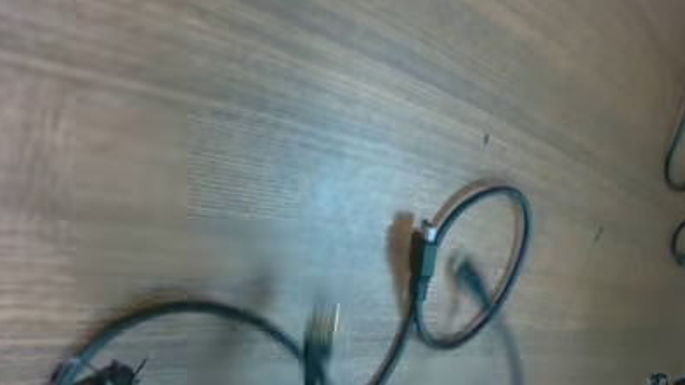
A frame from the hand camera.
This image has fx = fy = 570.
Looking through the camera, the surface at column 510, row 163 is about 38.5 cm away.
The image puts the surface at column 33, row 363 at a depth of 23.2 cm.
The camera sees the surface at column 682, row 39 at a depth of 49.8 cm.
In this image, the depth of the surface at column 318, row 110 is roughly 28.0 cm.
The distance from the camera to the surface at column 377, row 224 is 32.4 cm.
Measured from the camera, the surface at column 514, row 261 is 42.0 cm away.
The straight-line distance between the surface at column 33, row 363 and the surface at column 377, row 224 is 17.4 cm.
